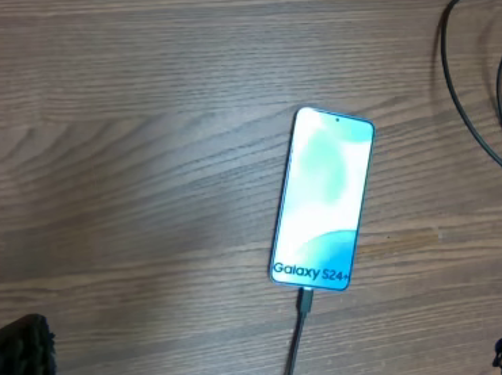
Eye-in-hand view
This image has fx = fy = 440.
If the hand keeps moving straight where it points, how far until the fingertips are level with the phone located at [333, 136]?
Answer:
about 0.305 metres
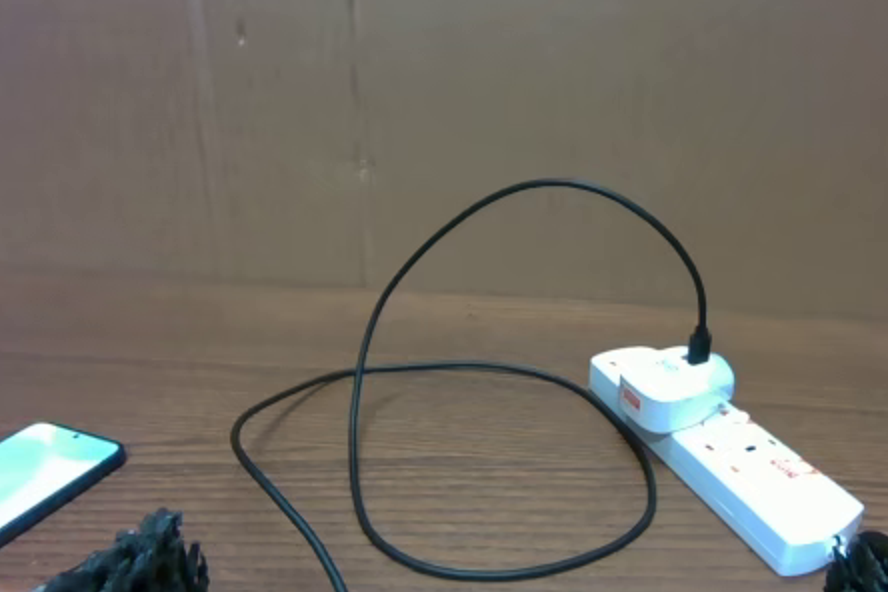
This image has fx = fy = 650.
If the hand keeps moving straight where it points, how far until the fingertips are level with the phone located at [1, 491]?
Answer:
about 0.206 metres
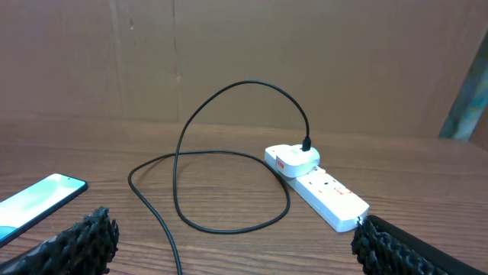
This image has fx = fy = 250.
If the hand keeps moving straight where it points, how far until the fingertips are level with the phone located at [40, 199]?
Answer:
about 0.206 metres
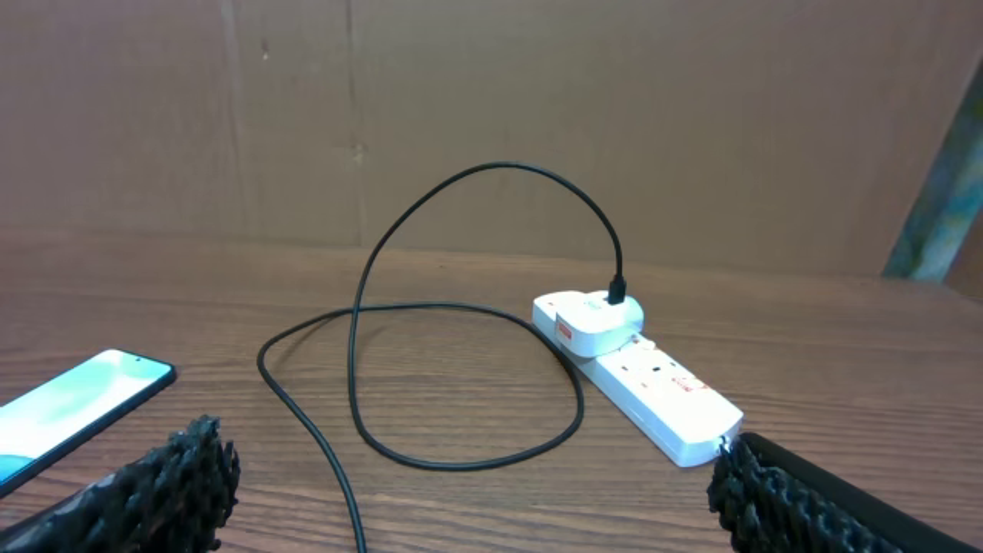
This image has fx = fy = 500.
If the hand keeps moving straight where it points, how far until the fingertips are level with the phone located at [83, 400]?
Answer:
about 0.208 metres
